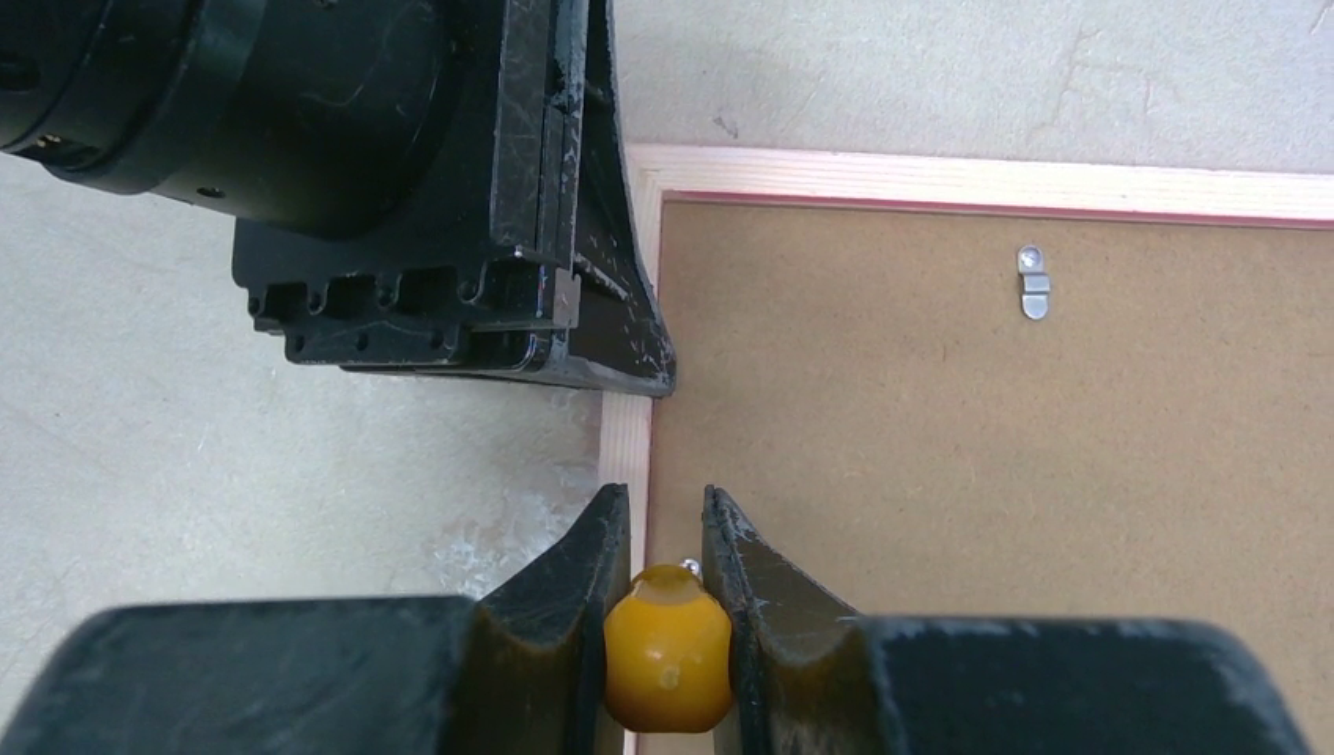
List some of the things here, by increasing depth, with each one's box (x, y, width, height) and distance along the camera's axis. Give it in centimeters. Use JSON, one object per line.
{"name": "wooden picture frame", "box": [599, 145, 735, 428], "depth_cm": 20.6}
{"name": "silver metal clip", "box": [1018, 245, 33, 76], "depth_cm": 20.7}

